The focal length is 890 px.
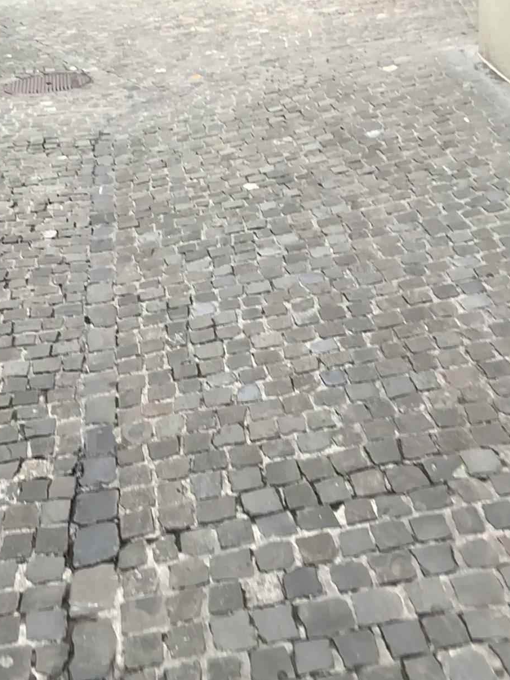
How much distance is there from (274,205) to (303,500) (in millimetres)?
2061

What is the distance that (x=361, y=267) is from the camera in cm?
344

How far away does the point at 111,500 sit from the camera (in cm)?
240

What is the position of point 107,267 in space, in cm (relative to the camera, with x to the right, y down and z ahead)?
(-63, -31, 374)

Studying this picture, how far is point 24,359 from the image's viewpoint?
10.3 ft

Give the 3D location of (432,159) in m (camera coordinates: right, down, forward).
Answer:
(0.87, -0.89, 4.35)

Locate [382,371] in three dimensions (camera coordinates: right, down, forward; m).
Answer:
(0.40, 0.10, 2.81)

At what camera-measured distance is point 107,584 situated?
6.98 feet

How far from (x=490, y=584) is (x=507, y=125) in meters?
3.24

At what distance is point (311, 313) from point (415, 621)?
1.43m

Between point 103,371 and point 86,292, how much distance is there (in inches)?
25.5

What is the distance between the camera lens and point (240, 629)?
1.96 metres

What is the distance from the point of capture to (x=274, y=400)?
2.74 meters

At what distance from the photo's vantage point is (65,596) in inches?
82.8

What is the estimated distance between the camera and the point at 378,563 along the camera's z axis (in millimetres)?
2096

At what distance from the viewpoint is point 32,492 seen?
246cm
